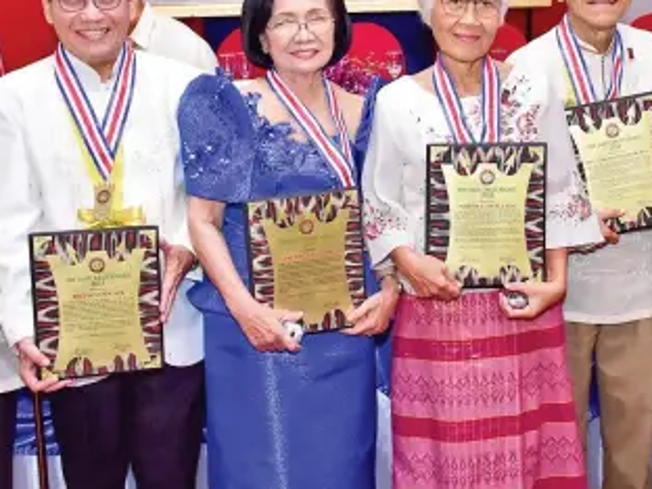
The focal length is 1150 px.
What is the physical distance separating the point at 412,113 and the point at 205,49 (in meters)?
1.49

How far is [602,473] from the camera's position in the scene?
9.77 ft

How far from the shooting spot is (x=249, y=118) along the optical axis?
7.85ft

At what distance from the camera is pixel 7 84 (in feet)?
8.12

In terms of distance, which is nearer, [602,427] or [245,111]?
[245,111]

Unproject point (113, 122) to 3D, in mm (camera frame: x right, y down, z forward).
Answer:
(-444, -257, 2478)

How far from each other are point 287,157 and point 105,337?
53 cm

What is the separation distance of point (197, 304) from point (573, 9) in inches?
44.2

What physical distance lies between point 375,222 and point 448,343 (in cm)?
31

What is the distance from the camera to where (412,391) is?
8.32ft

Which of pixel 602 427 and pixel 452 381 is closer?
pixel 452 381

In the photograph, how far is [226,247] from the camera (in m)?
2.47

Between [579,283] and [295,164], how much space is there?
32.1 inches

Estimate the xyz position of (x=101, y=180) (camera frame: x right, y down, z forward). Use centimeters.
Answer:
(-47, -13, 246)

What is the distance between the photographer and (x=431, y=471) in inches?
100

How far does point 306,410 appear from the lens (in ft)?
8.33

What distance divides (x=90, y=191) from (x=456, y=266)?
78 centimetres

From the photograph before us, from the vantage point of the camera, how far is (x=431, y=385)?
2501 mm

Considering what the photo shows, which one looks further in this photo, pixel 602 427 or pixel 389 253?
pixel 602 427

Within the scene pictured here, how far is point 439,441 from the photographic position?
251cm

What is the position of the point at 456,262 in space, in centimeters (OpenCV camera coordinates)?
(28, 4, 242)
